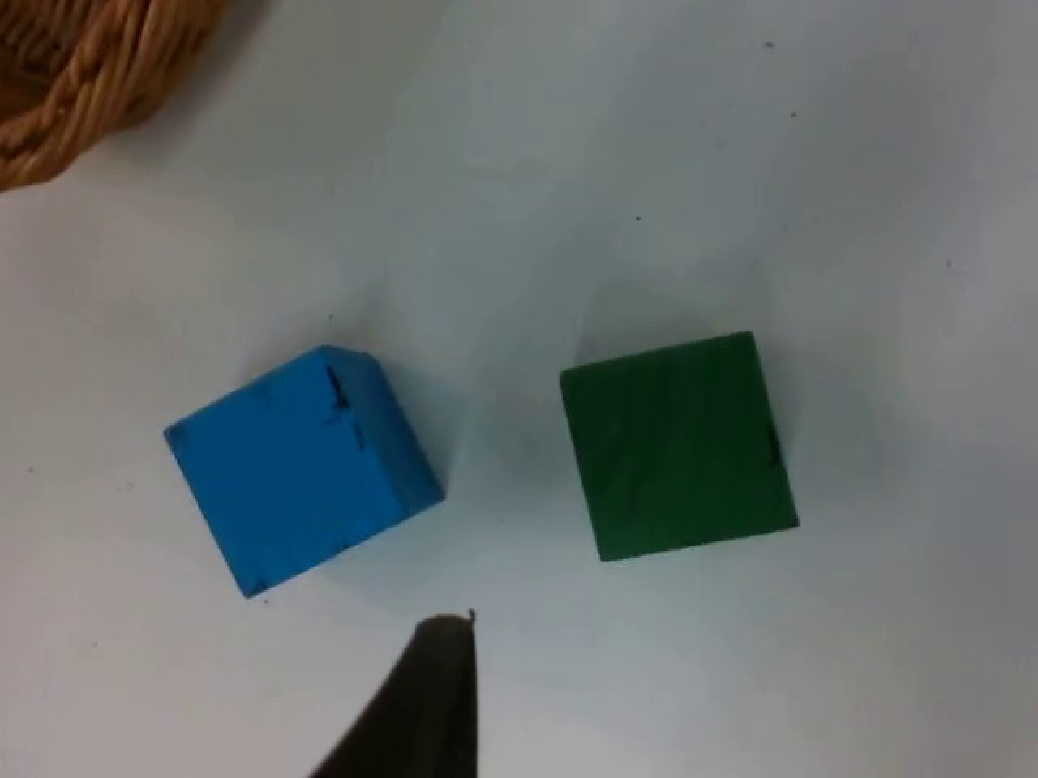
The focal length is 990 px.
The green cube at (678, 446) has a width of 48 mm.
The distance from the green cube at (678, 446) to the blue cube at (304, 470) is 95 mm.
